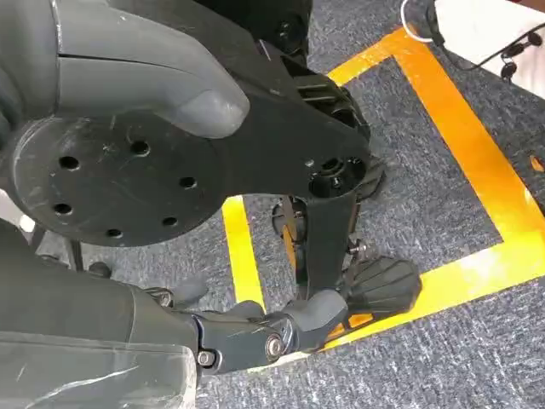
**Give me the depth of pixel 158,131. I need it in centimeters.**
17.5cm

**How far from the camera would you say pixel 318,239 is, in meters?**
0.403m

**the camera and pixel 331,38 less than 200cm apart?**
yes

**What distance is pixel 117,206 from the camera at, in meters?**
0.200m

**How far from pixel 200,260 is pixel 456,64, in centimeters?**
69.7cm

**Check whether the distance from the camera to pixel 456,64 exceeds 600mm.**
yes

